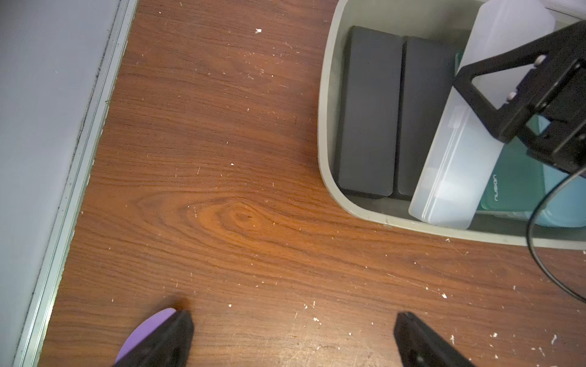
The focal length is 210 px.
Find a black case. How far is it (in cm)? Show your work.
Location: (421, 111)
Edges: (406, 199), (431, 40)
Apparent size = sqrt((431 - 406)^2 + (199 - 40)^2) = 161 px
Real size ≈ 19.9 cm
Depth = focal length * real size / apparent size = 210 * 19.9 / 161 = 26.0 cm
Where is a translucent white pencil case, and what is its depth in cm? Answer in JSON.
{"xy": [465, 136], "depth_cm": 19.0}
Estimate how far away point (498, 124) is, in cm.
15.1
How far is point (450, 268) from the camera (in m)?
0.270
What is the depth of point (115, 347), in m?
0.233
